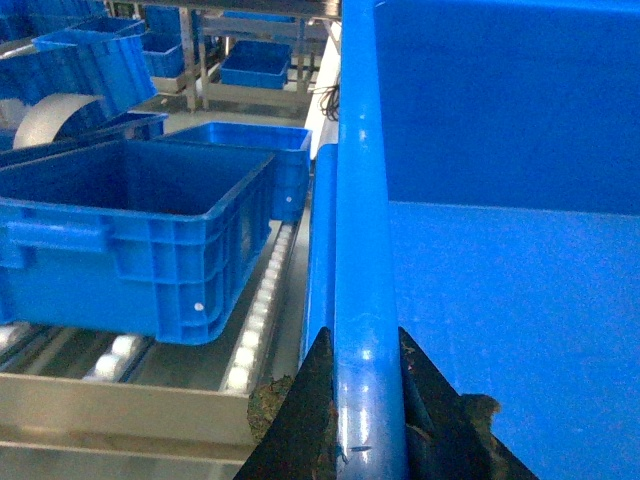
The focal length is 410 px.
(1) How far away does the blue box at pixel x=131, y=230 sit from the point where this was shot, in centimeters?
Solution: 40.3 centimeters.
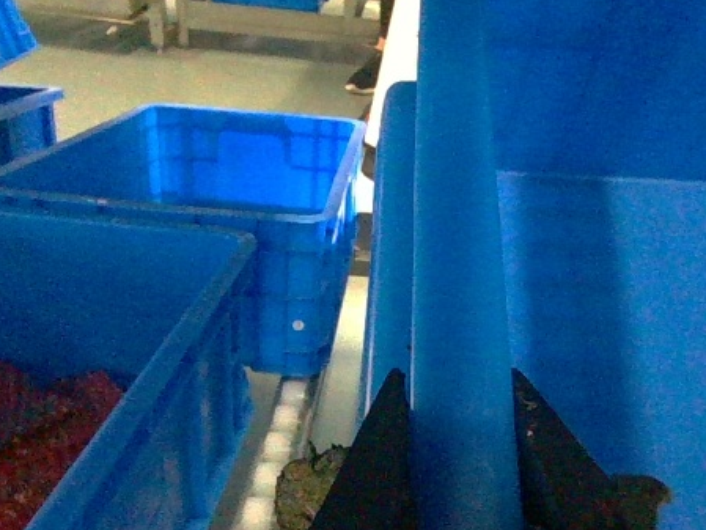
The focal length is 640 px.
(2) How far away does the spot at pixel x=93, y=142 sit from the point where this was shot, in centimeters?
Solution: 79.7 centimeters.
